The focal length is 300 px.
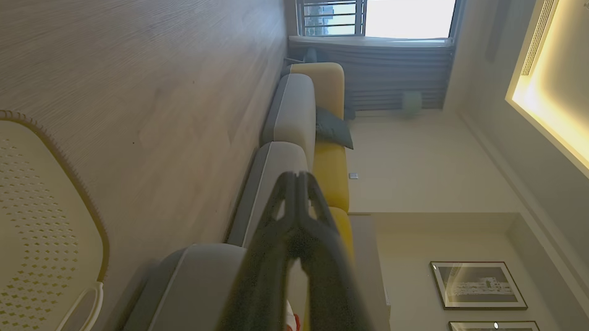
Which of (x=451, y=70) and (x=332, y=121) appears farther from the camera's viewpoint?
(x=451, y=70)

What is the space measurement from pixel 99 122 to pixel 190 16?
0.627 metres

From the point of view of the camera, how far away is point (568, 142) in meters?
2.729

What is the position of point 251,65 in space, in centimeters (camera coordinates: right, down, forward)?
(-28.8, -66.5, 197.3)

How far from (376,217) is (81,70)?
259.0cm

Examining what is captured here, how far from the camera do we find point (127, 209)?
2.544ft

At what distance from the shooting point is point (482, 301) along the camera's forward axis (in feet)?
8.127

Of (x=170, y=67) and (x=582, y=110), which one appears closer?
(x=170, y=67)

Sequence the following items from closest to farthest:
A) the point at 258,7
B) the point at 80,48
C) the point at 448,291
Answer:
the point at 80,48
the point at 258,7
the point at 448,291

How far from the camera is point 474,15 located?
3.670 metres

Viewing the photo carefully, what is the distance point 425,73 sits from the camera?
12.902ft

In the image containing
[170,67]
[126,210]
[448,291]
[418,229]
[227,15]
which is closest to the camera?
[126,210]

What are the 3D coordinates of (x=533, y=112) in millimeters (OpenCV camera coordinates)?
(2590, -568, 3103)

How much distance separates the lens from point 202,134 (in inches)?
48.14

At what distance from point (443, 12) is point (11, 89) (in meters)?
4.910

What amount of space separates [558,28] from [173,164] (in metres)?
3.944

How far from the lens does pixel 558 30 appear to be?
2.886 meters

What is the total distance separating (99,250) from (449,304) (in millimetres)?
2704

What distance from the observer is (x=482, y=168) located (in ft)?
10.641

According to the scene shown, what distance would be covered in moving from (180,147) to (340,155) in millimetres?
1981

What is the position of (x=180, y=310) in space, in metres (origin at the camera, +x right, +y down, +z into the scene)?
(-0.253, 0.321, 0.692)

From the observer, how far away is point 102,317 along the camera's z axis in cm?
68.8

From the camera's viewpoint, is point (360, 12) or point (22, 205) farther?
point (360, 12)
